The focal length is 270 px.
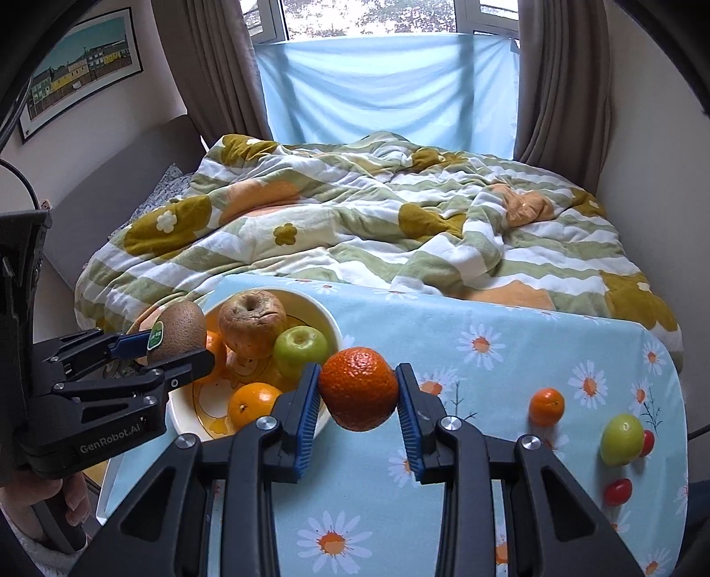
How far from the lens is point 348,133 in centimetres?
124.4

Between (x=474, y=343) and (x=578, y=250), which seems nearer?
(x=474, y=343)

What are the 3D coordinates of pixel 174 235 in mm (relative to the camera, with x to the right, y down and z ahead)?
(-575, -217, 706)

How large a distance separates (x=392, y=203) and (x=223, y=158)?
70.0 centimetres

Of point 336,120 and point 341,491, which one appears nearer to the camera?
point 341,491

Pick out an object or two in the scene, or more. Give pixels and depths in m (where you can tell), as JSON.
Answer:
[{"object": "flowered quilt", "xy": [377, 222], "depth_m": 0.662}, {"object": "small mandarin", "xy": [547, 406], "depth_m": 0.183}, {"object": "green apple", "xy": [621, 440]}, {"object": "bowl", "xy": [331, 324], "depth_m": 0.257}, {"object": "blue daisy tablecloth", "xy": [488, 355], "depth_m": 0.253}, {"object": "kiwi", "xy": [178, 331], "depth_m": 0.147}]

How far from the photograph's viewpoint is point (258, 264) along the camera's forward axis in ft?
2.219

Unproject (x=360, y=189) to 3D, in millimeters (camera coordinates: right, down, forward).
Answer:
(15, -346, 776)

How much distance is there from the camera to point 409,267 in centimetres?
49.1

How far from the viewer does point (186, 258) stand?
0.665 metres

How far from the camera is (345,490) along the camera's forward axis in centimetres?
19.1

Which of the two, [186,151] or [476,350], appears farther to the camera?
[186,151]

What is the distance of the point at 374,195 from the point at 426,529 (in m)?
0.751

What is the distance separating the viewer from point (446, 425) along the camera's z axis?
73 millimetres

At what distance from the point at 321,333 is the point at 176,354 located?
130 mm

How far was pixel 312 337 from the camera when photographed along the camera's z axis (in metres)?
0.235

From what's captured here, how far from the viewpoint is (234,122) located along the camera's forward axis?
3.528 ft

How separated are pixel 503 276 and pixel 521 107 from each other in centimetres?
95.3
